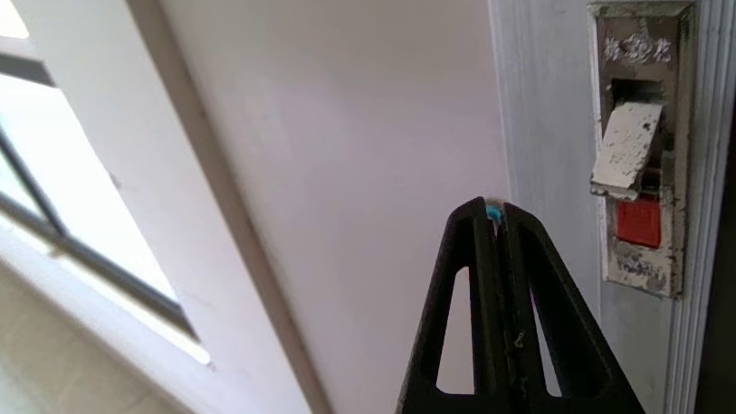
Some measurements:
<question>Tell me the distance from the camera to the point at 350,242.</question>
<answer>29.6 inches.</answer>
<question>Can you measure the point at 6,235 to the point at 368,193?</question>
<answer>94.3 inches.</answer>
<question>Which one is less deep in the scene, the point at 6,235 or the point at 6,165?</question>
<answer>The point at 6,165.</answer>
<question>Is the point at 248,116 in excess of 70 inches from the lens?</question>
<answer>No.</answer>
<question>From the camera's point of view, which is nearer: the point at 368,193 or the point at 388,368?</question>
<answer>The point at 368,193.</answer>
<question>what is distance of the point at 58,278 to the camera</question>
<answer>91.5 inches.</answer>
